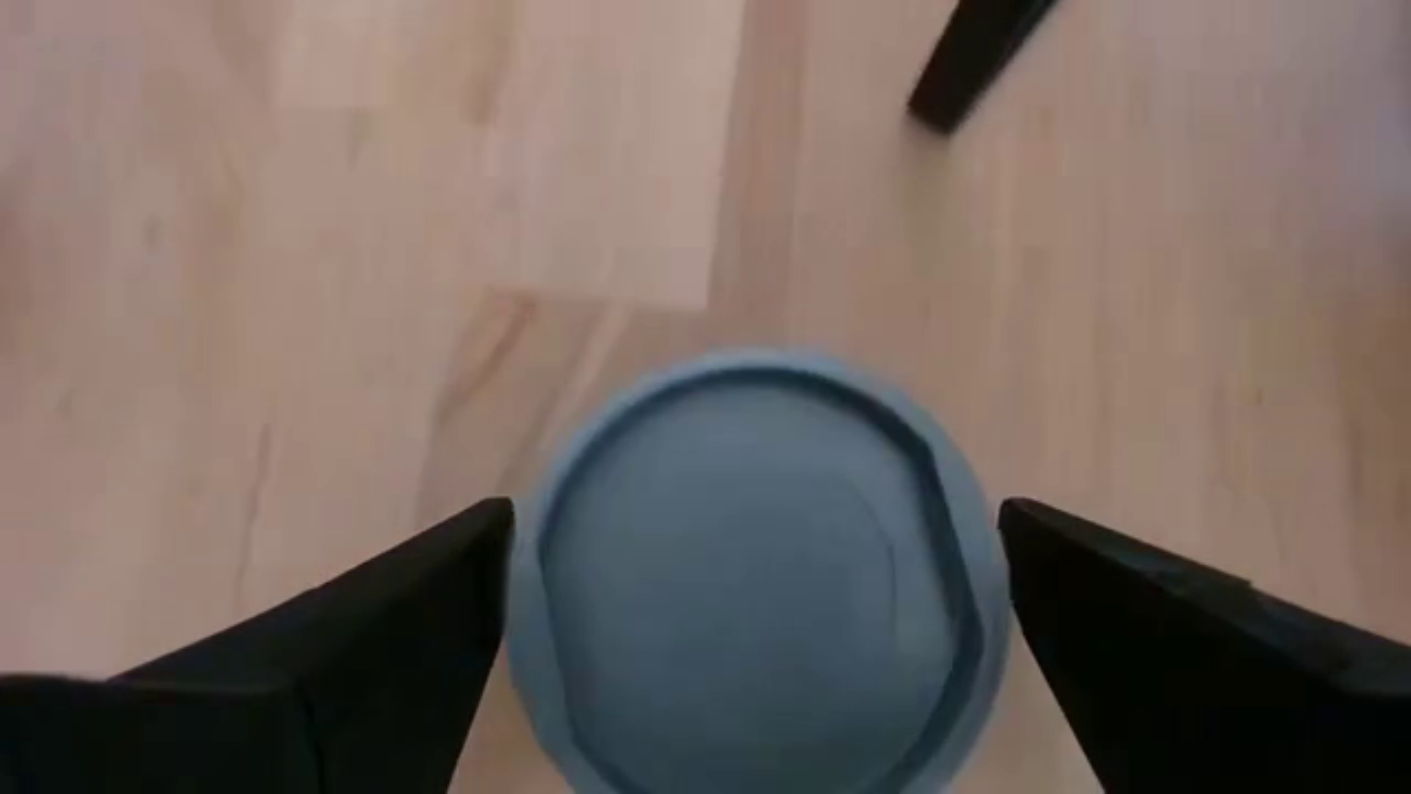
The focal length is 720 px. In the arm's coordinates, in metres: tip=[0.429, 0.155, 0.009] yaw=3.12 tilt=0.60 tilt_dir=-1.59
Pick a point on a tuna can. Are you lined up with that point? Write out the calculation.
Tuna can: pixel (750, 578)
Where the gripper would land if it went straight down: (768, 521)
Gap right in the picture ~ -0.004 m
Gap up in the picture ~ -0.008 m
Picture right, in the arm's axes = (cos(yaw), sin(yaw)) = (cos(3.12), sin(3.12)) = (-1.000, 0.022)
Picture up, in the arm's axes = (-sin(yaw), cos(yaw)) = (-0.022, -1.000)
Move = gap right * picture right + gap up * picture up = -0.004 * (-1.000, 0.022) + (-0.008) * (-0.022, -1.000) = (0.004, 0.008) m
Goal = tip + move = (0.429, 0.155) + (0.004, 0.008) = (0.433, 0.163) m
Distance to move = sqrt(0.004**2 + 0.008**2) = 0.009 m
Lined up (within 0.02 m)? 0.009 < 0.02, so yes
